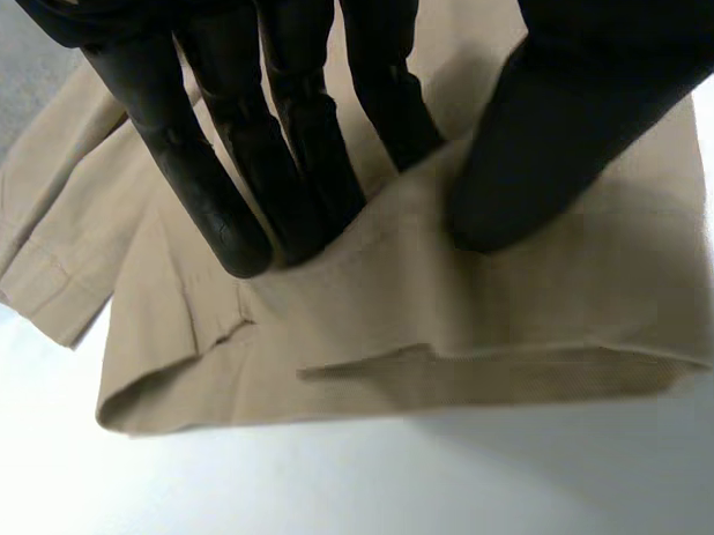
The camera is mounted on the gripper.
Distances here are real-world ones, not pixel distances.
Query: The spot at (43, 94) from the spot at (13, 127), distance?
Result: Around 5.8 centimeters.
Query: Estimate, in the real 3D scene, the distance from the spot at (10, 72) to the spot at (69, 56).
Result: Around 7.2 centimeters.
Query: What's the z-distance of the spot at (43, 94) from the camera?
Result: Around 60.4 centimeters.
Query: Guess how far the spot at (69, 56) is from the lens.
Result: Around 60.9 centimeters.
